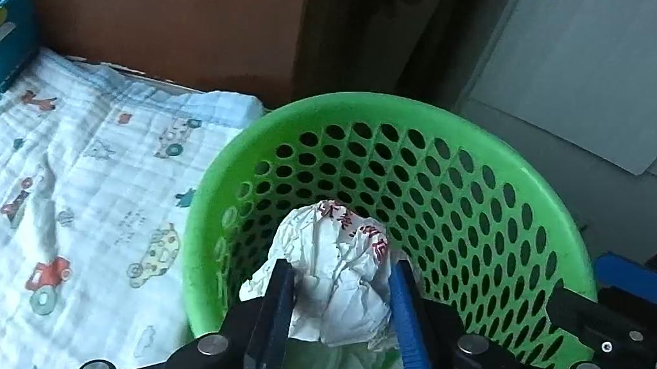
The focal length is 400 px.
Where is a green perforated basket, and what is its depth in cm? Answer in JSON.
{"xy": [469, 134], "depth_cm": 30.5}
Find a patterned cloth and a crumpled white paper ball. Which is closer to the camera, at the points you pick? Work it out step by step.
Patterned cloth: at (52, 186), depth ≈ 24.8 cm
Crumpled white paper ball: at (341, 256), depth ≈ 12.2 cm
Compare the depths: 12.2 < 24.8
Closer to the camera: crumpled white paper ball
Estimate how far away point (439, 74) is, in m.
0.641
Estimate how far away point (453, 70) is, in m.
0.582
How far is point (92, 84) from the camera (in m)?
0.313
